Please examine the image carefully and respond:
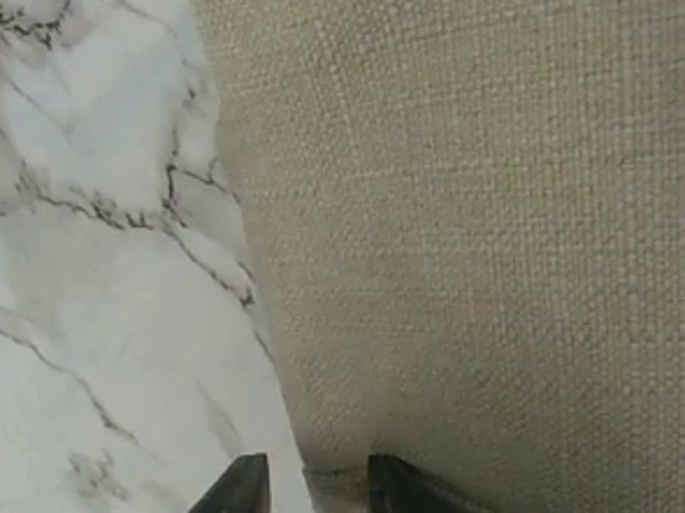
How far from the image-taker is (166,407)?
0.584 feet

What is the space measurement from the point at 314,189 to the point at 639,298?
0.044 meters

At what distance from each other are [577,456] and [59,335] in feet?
0.375

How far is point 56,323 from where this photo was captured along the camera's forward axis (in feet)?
0.603

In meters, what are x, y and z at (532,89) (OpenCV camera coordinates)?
(0.020, -0.017, 0.098)

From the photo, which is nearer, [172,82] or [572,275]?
[572,275]

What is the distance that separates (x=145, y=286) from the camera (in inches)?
6.67

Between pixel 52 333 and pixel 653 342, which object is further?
pixel 52 333

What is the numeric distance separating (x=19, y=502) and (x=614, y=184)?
16.9cm

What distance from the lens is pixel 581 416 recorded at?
0.108 m

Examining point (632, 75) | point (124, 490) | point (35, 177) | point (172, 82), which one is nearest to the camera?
point (632, 75)

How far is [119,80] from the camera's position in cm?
15.6

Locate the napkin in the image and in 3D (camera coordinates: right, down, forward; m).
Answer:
(581,145), at (0.025, -0.012, 0.097)

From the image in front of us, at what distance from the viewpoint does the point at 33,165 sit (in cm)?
17.1

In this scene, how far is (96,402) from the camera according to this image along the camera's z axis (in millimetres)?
187

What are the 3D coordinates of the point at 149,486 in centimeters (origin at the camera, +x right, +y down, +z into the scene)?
(-4.1, 4.8, 18.9)

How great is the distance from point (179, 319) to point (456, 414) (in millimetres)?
67

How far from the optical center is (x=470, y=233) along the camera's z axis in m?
0.108
